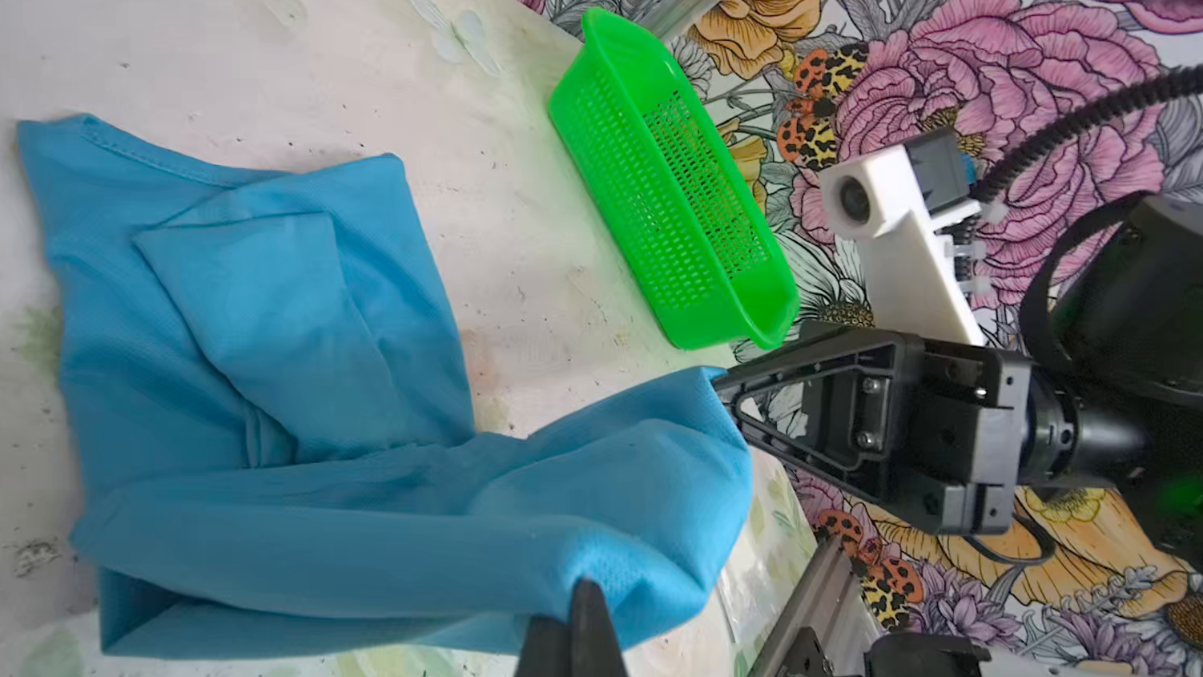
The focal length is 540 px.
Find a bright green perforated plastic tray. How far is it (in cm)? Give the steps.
Position in the image: (625, 110)
Edges: (583, 28), (747, 336)
Size in the image = √((747 − 583)² + (336 − 28)²) = 349 px
True size ≈ 31.7 cm
Depth = focal length × true size ÷ size in the image = 540 × 31.7 ÷ 349 = 49.0 cm
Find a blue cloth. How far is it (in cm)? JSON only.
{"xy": [267, 303], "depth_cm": 25.7}
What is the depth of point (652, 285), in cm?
56.4
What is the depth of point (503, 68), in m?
0.56
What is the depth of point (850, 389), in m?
0.23
